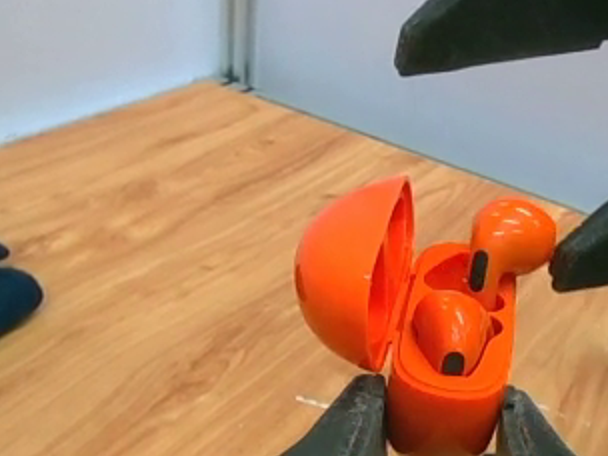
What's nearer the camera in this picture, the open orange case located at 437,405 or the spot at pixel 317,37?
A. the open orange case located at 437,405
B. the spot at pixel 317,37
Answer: A. the open orange case located at 437,405
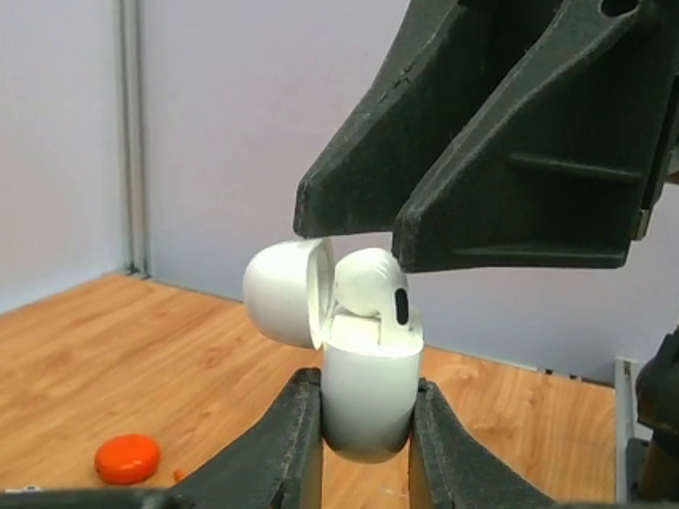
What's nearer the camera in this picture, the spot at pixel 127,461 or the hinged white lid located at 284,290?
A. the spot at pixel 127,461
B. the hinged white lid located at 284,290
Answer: B. the hinged white lid located at 284,290
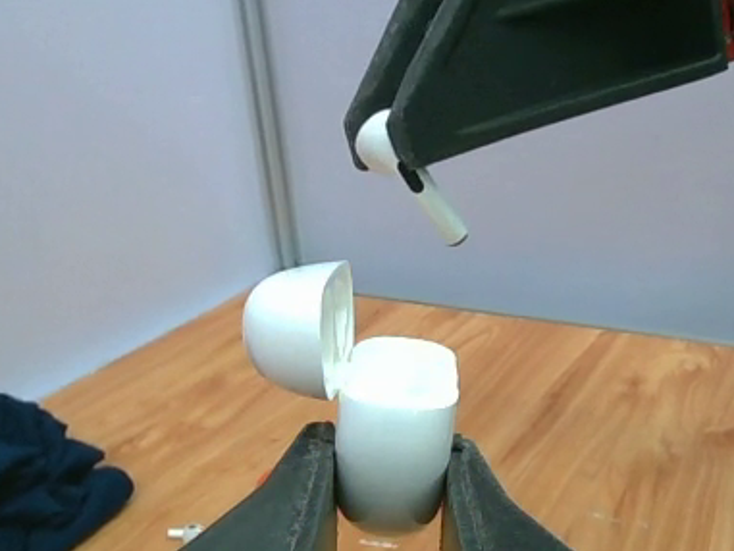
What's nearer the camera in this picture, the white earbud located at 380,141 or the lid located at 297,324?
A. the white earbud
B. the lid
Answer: B. the lid
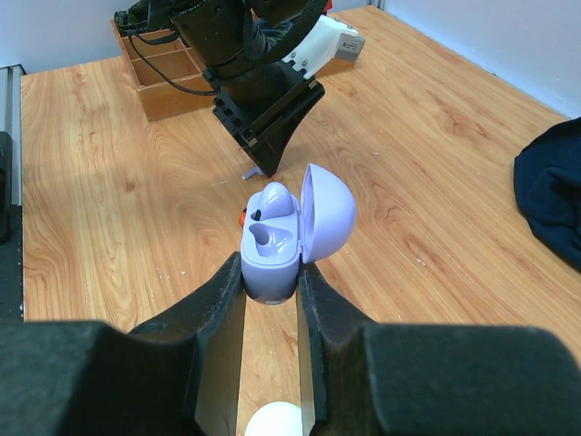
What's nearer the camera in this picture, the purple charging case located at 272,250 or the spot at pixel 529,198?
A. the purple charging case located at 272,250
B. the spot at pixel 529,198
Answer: A. the purple charging case located at 272,250
